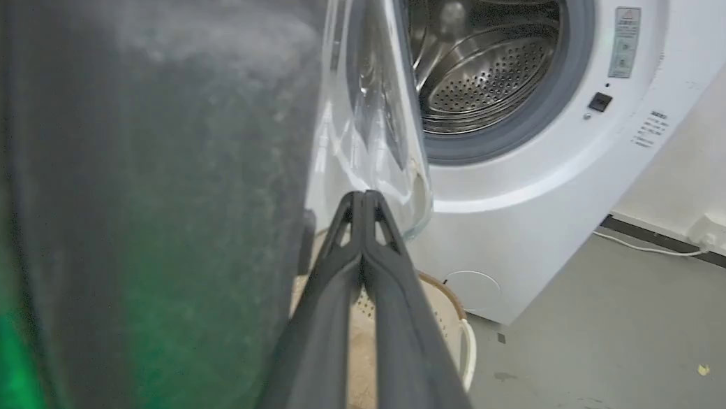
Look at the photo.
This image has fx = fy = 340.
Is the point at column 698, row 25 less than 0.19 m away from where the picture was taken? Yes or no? No.
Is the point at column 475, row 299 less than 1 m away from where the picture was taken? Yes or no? Yes.
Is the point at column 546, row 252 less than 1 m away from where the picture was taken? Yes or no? Yes.
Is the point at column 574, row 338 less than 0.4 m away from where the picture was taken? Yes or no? No.
